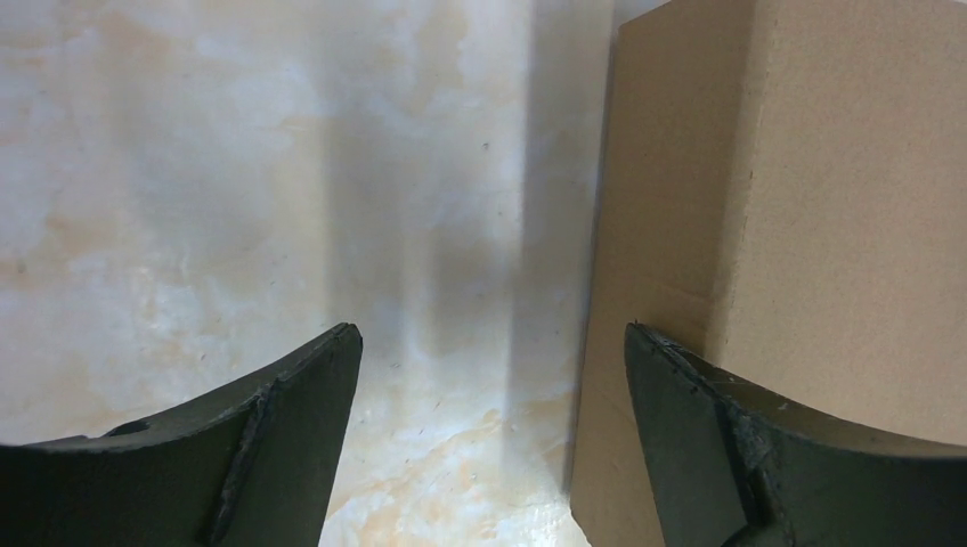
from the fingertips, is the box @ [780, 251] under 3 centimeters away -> no
